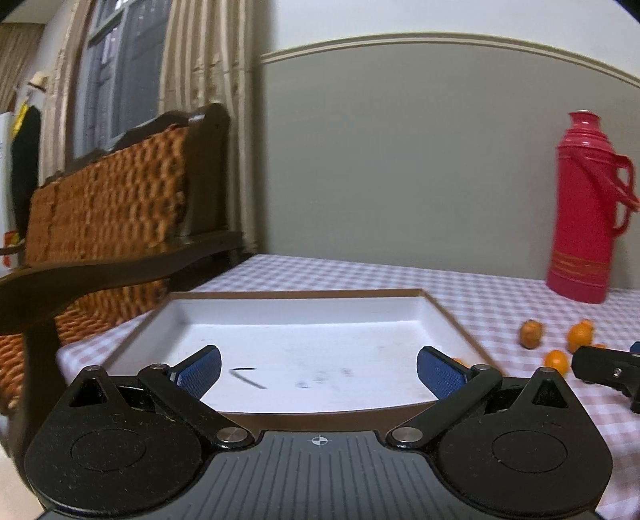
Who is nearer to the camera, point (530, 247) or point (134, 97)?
Point (530, 247).
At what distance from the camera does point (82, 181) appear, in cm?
About 81.2 cm.
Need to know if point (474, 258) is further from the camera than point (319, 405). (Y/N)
Y.
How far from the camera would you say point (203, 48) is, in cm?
About 60.5 cm.
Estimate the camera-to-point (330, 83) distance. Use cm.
About 61.1 cm.
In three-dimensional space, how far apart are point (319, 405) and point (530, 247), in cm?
About 58.2 cm.
